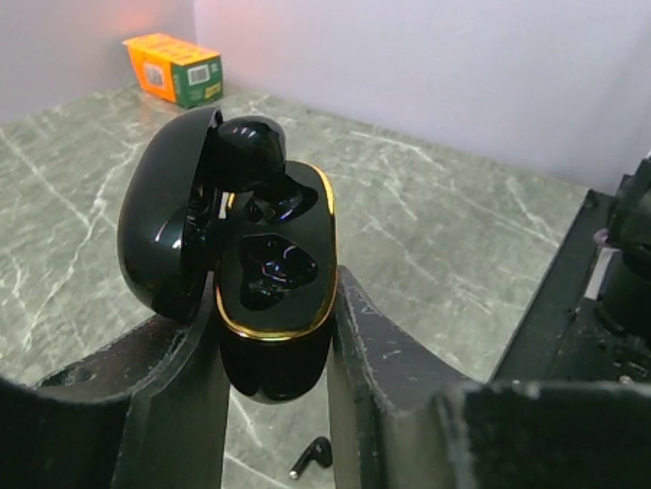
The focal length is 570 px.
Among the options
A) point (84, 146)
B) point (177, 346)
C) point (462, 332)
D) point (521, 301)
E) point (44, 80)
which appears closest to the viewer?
point (177, 346)

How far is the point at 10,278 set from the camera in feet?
1.629

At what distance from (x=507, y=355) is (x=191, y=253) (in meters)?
0.411

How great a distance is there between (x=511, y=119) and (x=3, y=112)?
0.689 metres

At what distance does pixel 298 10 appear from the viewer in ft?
2.731

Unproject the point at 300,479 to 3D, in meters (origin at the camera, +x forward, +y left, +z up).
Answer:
(0.359, 0.016, -0.145)

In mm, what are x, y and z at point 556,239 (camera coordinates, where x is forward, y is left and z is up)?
(588, -237, 6)

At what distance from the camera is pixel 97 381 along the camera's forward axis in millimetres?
73

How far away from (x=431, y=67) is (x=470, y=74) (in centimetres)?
5.6

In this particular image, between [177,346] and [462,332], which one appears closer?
[177,346]

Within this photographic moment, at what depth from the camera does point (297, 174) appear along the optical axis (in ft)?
0.415

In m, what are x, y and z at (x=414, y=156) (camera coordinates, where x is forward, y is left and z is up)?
(0.730, -0.115, 0.113)

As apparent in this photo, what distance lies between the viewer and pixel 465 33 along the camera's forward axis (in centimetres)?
71.4

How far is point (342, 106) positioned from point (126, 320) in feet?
1.741

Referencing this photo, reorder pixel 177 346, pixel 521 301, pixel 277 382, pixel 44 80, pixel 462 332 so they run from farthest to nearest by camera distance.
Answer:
pixel 44 80, pixel 521 301, pixel 462 332, pixel 277 382, pixel 177 346

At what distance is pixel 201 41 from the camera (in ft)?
3.187

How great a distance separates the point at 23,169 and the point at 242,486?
49.1cm

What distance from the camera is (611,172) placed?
704mm

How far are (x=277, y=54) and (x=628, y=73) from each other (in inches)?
19.96

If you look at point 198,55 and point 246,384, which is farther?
point 198,55

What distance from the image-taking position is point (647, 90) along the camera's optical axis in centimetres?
63.7

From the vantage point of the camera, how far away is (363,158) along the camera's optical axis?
0.719 metres
